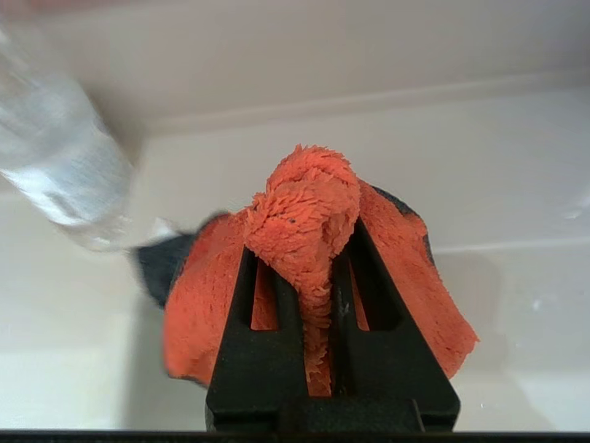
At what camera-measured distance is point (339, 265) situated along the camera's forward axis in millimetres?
102

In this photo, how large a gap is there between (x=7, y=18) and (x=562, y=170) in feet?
1.020

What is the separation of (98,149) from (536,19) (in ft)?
0.939

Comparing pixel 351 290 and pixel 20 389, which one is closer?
pixel 351 290

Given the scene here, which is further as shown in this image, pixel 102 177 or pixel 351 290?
pixel 102 177

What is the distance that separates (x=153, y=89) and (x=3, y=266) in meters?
0.203

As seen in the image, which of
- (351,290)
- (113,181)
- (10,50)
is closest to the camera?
(351,290)

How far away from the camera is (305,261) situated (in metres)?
0.093

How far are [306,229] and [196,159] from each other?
0.219 meters

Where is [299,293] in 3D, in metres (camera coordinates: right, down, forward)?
(0.001, 0.018, 0.097)

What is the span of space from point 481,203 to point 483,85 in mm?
98

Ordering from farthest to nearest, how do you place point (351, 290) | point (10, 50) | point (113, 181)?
point (113, 181) → point (10, 50) → point (351, 290)

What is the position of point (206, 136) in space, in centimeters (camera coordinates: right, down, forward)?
(-6.8, -6.5, 30.4)

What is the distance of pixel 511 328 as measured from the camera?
10.82 inches

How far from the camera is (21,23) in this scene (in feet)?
0.646

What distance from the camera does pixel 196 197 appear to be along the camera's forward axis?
0.896ft

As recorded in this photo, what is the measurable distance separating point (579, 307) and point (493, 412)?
88mm

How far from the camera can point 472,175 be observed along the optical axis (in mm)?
249

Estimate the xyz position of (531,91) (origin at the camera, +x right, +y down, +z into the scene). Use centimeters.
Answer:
(15.6, -8.6, 27.5)

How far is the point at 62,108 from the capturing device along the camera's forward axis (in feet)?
0.721

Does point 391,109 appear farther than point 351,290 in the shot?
Yes

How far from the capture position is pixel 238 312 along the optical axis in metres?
0.089

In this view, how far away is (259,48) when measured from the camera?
26.2 centimetres
